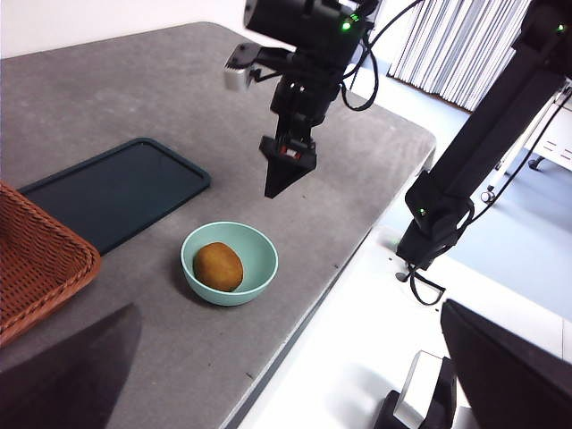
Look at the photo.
sideways alignment to the basket at (48, 263) (m; count left as positive):
+0.281
sideways move to the bowl at (256, 252) (m; use signs: + is left):
+0.050
fingertip approach distance the basket at (48, 263) (m):
0.313
